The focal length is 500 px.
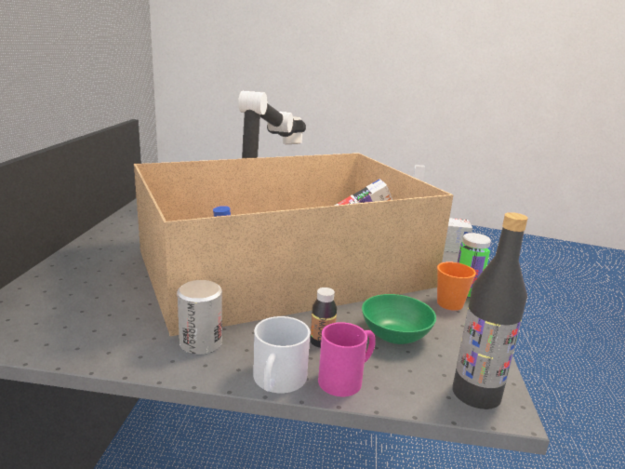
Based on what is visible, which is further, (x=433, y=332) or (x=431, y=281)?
(x=431, y=281)

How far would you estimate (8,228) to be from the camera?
3.362 feet

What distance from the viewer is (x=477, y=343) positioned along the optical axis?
745 millimetres

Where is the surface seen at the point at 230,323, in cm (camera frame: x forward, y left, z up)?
(94.5, 15.6, -16.8)

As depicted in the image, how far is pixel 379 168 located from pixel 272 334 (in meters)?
0.629

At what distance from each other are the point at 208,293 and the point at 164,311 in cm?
16.0

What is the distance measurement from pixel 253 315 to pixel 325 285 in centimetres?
15.8

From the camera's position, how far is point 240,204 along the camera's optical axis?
129.9 centimetres

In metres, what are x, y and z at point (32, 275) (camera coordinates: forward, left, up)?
(1.079, 0.611, -0.090)

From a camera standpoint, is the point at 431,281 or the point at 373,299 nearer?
the point at 373,299

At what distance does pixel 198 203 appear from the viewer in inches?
49.19

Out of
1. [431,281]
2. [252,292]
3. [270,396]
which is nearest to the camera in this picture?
[270,396]

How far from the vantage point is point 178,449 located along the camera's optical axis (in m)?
1.586

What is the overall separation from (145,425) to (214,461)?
0.944ft

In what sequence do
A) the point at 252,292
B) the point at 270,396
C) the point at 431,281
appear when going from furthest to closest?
the point at 431,281
the point at 252,292
the point at 270,396

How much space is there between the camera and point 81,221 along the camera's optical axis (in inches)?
51.02

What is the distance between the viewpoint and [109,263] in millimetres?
1157

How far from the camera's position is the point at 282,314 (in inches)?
38.96

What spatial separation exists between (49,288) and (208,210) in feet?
1.339

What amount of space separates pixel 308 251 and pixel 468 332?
13.25 inches

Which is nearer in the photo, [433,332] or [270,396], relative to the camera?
[270,396]

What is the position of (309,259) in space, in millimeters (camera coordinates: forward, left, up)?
(970, 6, -48)

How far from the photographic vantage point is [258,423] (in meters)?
1.716
